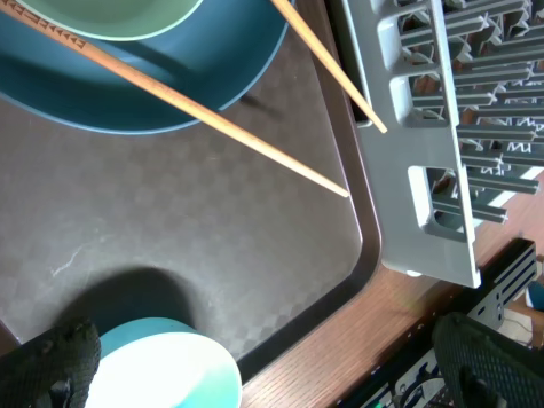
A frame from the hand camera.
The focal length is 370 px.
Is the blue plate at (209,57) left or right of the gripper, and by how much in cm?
Left by 3.5cm
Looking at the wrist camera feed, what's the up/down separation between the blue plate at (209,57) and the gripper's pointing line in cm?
Up by 5.1cm
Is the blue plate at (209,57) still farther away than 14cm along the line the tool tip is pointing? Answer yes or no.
Yes
